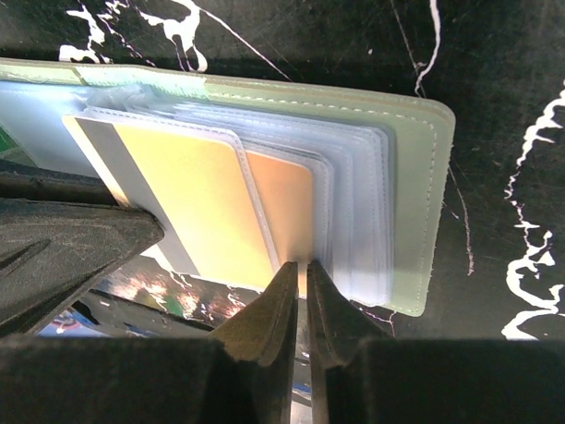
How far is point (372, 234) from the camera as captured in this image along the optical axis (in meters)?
0.118

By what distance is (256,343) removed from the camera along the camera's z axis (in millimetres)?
77

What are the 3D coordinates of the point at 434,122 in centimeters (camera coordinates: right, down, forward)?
(3.3, -1.9, 8.4)

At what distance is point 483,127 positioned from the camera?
0.085m

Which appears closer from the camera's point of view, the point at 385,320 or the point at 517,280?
the point at 517,280

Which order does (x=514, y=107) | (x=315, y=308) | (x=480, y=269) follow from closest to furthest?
(x=514, y=107), (x=315, y=308), (x=480, y=269)

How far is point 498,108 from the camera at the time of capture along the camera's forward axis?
81 mm

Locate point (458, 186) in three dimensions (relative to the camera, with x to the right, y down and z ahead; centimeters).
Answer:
(4.6, -0.7, 10.1)

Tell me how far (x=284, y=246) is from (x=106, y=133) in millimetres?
64

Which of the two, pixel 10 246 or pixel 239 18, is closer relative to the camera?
pixel 239 18

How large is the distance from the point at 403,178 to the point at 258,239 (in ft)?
0.189

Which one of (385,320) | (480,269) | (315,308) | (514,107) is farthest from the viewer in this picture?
(385,320)

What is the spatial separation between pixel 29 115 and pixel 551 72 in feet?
0.499

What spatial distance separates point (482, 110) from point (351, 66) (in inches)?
1.16

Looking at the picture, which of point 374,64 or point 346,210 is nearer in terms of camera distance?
point 374,64

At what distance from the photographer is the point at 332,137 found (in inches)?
3.59

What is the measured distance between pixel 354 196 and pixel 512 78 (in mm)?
46

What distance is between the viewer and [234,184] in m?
0.117

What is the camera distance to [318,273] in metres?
0.123

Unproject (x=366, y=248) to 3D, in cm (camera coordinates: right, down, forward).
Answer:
(2.7, 1.1, 12.5)

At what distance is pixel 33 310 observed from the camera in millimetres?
141

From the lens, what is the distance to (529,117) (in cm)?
7.9

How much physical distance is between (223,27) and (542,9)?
0.063 m
